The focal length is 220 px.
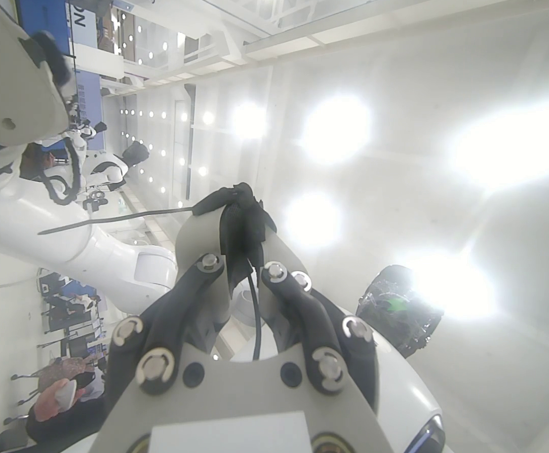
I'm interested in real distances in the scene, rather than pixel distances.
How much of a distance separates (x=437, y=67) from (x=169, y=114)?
6.194m

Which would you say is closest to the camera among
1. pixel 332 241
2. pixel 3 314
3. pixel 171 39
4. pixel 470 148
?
pixel 3 314

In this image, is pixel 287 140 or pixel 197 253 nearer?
pixel 197 253

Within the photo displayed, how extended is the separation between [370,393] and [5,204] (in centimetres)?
33.4

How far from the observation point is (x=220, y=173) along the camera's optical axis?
5766mm

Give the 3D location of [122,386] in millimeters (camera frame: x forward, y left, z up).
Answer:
(59, 41, -43)

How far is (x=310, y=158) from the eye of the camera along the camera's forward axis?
4.612 meters

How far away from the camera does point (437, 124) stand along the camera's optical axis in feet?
11.443

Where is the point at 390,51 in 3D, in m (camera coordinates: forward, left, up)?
(3.666, -1.809, 2.788)

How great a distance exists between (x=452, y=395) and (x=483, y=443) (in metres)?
0.517

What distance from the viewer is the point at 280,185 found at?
5.005 metres

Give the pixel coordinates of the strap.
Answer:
[256, 312]

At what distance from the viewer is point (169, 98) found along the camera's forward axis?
19.957 ft

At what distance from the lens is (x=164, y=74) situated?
5494mm

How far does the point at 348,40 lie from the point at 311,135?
1665 millimetres

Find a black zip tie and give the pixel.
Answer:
[114, 219]

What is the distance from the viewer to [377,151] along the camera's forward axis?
397.3 centimetres

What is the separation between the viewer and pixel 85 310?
379.6 centimetres

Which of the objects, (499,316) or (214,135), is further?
(214,135)
